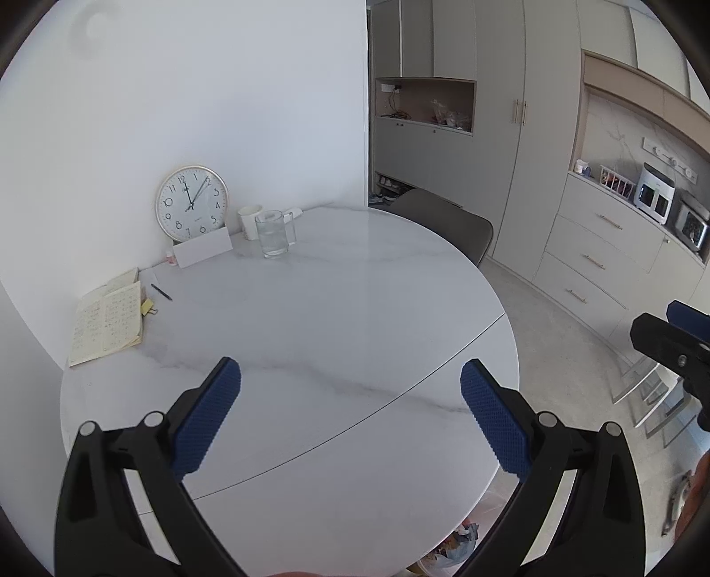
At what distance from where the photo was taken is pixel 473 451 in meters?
0.350

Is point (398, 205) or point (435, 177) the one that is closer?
point (398, 205)

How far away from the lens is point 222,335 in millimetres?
553

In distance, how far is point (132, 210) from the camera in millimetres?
642

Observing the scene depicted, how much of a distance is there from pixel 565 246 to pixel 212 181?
6.584 ft

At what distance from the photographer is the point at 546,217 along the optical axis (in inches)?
57.63

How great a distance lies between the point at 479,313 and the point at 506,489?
2.963 feet

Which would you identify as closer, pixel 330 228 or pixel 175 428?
pixel 175 428

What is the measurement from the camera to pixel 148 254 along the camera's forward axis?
0.750 meters

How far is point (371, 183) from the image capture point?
3016 millimetres

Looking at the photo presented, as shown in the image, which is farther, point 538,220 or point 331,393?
point 538,220

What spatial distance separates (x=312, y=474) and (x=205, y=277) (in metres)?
0.618

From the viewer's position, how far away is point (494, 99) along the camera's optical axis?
1385 millimetres

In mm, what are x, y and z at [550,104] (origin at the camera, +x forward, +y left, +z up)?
(1059, -1260, 1162)

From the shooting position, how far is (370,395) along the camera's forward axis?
0.448 meters

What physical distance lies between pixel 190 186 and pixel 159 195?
0.356 feet

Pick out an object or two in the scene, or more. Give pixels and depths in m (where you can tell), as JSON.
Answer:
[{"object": "pen", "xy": [161, 292], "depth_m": 0.672}, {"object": "glass mug", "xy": [273, 233]}, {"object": "open notebook", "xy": [109, 318]}, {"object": "clock", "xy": [192, 203], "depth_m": 0.740}]

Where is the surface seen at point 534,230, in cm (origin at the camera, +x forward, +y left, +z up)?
(158.8, -130.9, 41.7)
